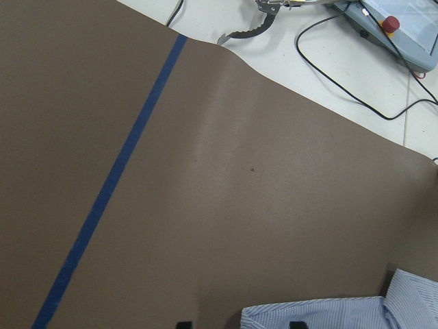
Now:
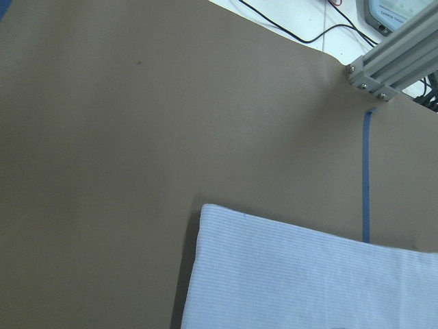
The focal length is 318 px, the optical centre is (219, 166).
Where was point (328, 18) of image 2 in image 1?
[411, 92]
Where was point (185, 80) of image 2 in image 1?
[291, 186]
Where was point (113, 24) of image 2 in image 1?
[231, 131]
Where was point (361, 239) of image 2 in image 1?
out of view
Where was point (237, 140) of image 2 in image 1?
[337, 249]
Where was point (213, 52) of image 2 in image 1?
[316, 155]
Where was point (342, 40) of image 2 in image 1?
[425, 116]
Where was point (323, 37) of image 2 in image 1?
[406, 113]
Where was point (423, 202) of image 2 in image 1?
out of view
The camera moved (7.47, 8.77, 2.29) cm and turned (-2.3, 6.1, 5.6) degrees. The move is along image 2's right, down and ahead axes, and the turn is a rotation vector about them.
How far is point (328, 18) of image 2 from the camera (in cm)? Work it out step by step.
Match in image 1: (411, 92)
Lens distortion: small
Without the rotation = (411, 92) rotated by (2.3, -6.1, -5.6) degrees = (361, 67)
Shift in y = 67 - 18 = 49 px
Pixels from centre = 67 - 166 = -99 px
Depth = (focal length * move down - pixels from centre * move ahead) / shift = (318 * 8.77 - (-99) * 2.29) / 49 = (2788.86 - (-226.71)) / 49 = 3015.57 / 49 = 61.5 cm
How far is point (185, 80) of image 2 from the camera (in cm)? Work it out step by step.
Match in image 1: (291, 186)
Lens distortion: small
Without the rotation = (291, 186) rotated by (2.3, -6.1, -5.6) degrees = (257, 168)
Shift in y = 168 - 80 = 88 px
Pixels from centre = 168 - 166 = 2 px
Depth = (focal length * move down - pixels from centre * move ahead) / shift = (318 * 8.77 - 2 * 2.29) / 88 = (2788.86 - 4.58) / 88 = 2784.28 / 88 = 31.6 cm
